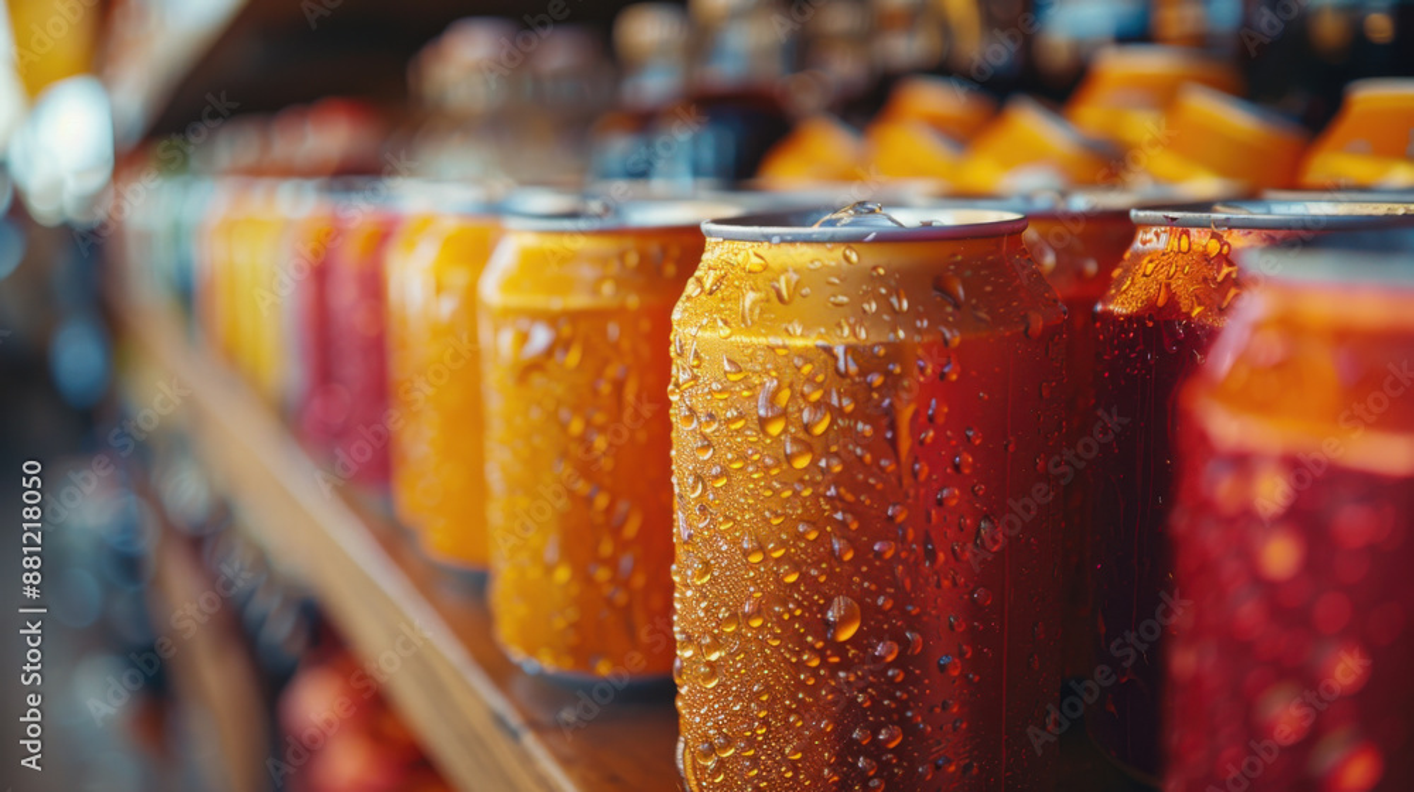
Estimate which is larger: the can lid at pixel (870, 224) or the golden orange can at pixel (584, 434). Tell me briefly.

It'd be the golden orange can.

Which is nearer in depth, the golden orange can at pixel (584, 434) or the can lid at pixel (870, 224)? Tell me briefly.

The can lid, I think.

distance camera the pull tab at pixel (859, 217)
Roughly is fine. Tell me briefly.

Approximately 0.34 m.

